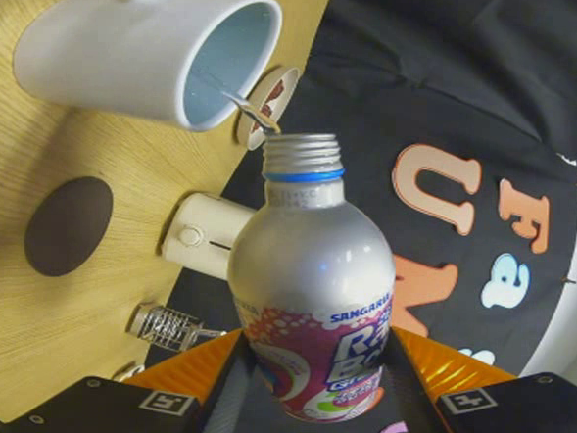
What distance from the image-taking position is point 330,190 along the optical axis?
105 millimetres

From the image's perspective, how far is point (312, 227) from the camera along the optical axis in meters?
0.102

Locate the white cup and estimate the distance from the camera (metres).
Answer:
(146, 44), 0.078 metres

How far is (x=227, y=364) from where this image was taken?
0.107m

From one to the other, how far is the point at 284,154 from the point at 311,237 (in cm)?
3.2

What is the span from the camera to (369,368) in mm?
121

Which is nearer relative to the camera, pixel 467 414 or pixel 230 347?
pixel 467 414

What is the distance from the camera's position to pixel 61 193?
6.32 inches

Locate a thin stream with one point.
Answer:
(247, 110)

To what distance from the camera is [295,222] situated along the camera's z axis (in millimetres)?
104

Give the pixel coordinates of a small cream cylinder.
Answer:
(204,234)

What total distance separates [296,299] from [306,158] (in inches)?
2.02

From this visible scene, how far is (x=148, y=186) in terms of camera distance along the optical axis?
0.287 m

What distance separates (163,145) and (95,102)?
17.4cm

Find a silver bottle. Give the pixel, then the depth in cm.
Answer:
(312, 264), 9.8 cm

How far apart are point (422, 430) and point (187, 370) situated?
0.084m

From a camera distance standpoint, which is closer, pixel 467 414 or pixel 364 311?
pixel 467 414

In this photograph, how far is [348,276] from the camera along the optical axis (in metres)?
0.099

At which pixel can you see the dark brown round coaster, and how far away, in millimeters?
[68, 226], 182 millimeters

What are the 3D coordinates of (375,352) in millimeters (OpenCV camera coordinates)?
(35, 64, 118)

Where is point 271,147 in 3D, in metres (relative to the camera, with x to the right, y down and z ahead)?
(-0.006, -0.026, 0.104)
